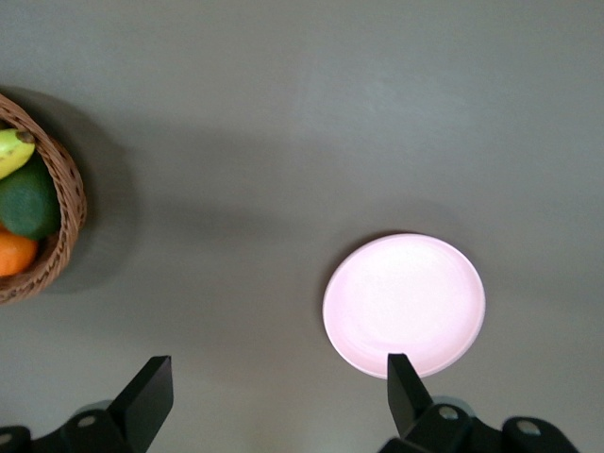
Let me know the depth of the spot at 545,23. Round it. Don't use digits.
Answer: fifteen inches
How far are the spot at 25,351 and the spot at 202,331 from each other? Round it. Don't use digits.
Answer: ten inches
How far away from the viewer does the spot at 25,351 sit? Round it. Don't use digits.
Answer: twenty inches
